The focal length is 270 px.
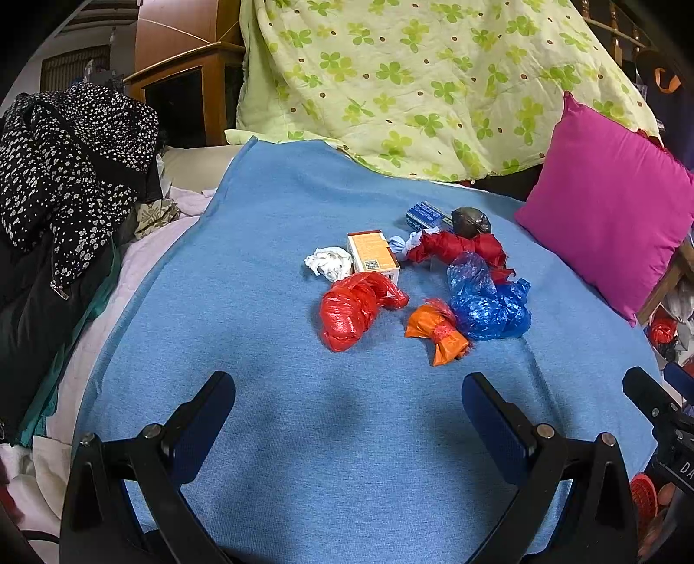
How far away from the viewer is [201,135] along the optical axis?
0.701m

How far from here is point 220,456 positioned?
7.12 inches

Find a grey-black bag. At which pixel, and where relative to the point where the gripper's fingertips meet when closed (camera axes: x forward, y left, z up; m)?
(471, 220), offset (0.201, -0.174, 0.143)

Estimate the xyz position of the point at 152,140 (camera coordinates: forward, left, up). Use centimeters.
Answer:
(48.9, 53.2, 43.2)

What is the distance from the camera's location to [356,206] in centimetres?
50.0

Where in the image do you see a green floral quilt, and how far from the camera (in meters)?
(412, 78), 0.680 meters

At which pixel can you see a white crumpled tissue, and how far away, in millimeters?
(328, 263), 318 millimeters

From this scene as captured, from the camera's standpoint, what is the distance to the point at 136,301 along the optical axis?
0.936 feet

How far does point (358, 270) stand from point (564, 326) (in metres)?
0.322

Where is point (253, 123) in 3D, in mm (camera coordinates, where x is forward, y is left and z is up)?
(798, 351, 654)

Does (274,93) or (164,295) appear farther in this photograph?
(274,93)

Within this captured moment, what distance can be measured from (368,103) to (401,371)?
2.839 feet

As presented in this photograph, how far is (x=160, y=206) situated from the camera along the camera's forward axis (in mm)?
471

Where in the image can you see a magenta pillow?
[607,217]

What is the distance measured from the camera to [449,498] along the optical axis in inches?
6.44

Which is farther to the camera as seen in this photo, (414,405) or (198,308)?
(198,308)

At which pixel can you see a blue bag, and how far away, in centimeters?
(488, 300), 24.9 centimeters

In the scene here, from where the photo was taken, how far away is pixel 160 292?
30.8 cm

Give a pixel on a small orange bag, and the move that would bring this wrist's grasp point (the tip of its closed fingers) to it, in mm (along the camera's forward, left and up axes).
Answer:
(439, 332), offset (128, -95, 0)

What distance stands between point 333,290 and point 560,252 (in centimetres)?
50.2

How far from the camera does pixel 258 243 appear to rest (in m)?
0.397

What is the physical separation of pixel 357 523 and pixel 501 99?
3.372ft

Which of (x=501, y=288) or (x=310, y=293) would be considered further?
(x=310, y=293)
